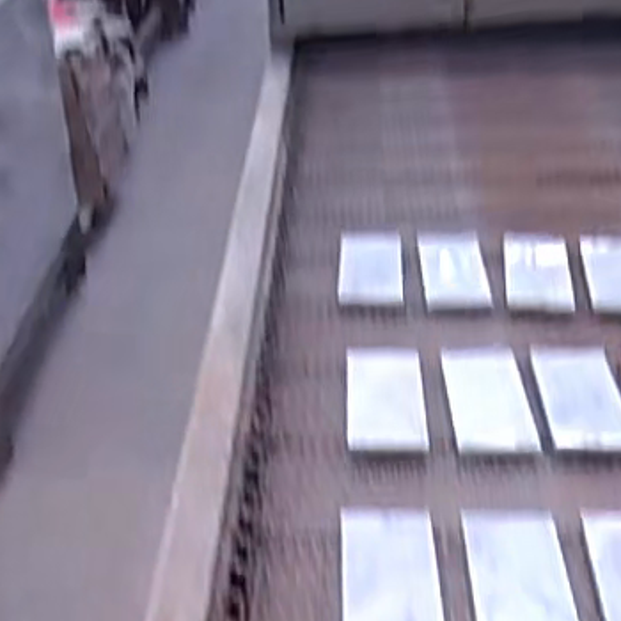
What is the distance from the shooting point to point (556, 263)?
51.67 inches

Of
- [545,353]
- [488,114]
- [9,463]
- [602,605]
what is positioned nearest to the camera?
[602,605]

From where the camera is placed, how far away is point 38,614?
5.956 feet

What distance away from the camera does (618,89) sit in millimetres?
2048

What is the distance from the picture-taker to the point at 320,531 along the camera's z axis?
88.6cm

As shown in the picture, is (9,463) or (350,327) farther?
(9,463)

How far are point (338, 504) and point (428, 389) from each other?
0.671 feet

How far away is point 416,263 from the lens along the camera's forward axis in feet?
4.31

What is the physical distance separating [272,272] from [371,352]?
0.840 ft

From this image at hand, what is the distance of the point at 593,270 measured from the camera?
4.306 feet

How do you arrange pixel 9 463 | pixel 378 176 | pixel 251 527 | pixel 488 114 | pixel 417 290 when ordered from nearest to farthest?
pixel 251 527 < pixel 417 290 < pixel 378 176 < pixel 488 114 < pixel 9 463

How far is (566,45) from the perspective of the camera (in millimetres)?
2217

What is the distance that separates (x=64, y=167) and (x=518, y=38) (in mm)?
1256

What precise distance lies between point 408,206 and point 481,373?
478 millimetres

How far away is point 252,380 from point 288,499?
199 mm

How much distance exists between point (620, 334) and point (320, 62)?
1177mm

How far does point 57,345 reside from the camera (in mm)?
2680

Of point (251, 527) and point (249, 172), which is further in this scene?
point (249, 172)

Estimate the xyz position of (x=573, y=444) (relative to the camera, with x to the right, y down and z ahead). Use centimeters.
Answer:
(26.0, 13.2, 99.9)

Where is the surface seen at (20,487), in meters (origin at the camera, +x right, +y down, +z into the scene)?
(-0.640, 0.390, 2.178)

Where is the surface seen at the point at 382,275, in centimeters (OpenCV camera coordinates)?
(9.2, -4.5, 128.6)

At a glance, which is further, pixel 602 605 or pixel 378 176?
pixel 378 176

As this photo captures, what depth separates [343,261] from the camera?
131.9 centimetres
